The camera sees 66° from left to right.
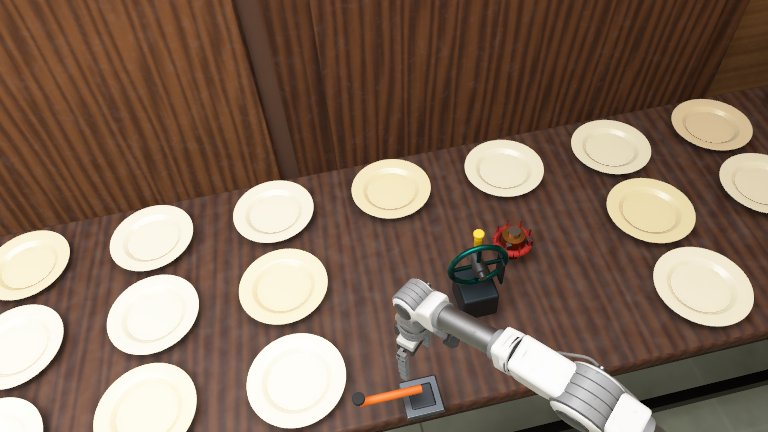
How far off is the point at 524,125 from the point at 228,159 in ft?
4.28

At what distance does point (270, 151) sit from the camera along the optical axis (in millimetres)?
2469

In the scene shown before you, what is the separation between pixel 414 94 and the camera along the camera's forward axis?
240.4cm

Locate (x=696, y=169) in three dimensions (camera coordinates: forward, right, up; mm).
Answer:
(1946, 1022, 152)

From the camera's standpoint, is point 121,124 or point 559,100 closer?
point 121,124

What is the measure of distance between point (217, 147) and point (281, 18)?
0.61 m

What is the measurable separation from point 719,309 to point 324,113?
1.56m

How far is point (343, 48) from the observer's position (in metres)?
2.17

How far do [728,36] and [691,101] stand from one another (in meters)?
0.70

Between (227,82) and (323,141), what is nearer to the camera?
(227,82)

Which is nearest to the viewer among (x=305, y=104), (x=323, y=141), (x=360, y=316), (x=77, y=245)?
(x=360, y=316)

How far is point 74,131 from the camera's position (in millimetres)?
2189

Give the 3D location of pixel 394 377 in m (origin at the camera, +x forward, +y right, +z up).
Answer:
(1.550, 0.027, -0.421)

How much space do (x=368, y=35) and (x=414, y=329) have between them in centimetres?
135.2

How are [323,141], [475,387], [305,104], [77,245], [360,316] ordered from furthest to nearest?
[323,141] → [305,104] → [77,245] → [360,316] → [475,387]

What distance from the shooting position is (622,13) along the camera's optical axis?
7.616 ft

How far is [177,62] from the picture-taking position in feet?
6.78

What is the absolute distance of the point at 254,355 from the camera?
5.291 ft

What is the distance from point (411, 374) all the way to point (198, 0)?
134.4 centimetres

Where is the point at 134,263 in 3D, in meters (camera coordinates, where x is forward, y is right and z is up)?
(1.810, -0.759, -0.145)

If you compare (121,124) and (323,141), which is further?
(323,141)

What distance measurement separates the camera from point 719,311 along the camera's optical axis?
1.61 meters

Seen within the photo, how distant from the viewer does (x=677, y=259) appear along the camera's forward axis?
171.1 cm
